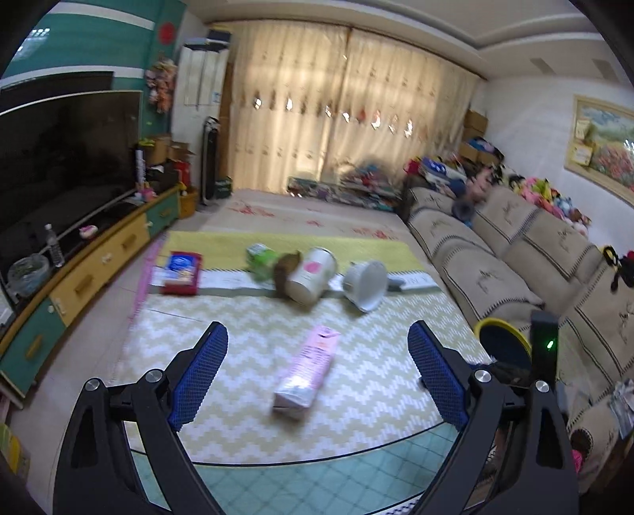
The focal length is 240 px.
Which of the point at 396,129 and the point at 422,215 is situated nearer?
the point at 422,215

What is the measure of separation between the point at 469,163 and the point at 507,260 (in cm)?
131.1

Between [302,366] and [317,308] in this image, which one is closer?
[302,366]

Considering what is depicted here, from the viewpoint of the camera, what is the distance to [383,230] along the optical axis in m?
2.117

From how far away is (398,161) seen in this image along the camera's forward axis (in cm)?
267.4

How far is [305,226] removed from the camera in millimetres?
1927

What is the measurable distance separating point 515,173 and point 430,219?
108.6cm

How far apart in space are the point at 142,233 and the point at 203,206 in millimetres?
887

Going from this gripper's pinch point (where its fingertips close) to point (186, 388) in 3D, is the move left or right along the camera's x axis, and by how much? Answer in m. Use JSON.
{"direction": "left", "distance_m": 0.045}

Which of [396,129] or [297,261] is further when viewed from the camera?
[396,129]

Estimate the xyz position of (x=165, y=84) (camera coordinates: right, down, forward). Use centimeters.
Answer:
(-136.9, -161.8, 147.0)

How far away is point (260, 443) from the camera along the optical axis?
21.0cm

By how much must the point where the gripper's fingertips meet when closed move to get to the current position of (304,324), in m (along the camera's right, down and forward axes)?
(-0.016, 0.064, 0.244)

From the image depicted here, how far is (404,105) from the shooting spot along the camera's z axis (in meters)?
2.268

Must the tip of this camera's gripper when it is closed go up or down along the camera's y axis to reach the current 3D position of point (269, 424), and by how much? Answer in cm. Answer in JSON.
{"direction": "down", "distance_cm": 15.3}

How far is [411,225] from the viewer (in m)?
2.139

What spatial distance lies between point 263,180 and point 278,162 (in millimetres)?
286

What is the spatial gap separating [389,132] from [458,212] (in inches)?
49.55

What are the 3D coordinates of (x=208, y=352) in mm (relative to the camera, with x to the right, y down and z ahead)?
(-44, 38, 89)

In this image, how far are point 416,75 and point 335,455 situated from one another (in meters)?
3.202

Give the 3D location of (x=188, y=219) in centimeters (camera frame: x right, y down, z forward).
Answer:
(-116.7, -38.6, 201.8)

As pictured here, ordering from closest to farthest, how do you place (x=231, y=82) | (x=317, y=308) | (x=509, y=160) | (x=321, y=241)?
(x=317, y=308)
(x=321, y=241)
(x=509, y=160)
(x=231, y=82)

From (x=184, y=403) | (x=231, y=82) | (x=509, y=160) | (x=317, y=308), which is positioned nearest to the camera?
(x=184, y=403)

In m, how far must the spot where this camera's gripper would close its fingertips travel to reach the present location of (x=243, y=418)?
0.196

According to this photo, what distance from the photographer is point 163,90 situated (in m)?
1.487

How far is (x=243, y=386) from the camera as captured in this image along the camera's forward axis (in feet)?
0.877

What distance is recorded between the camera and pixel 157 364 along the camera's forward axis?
25.4 cm
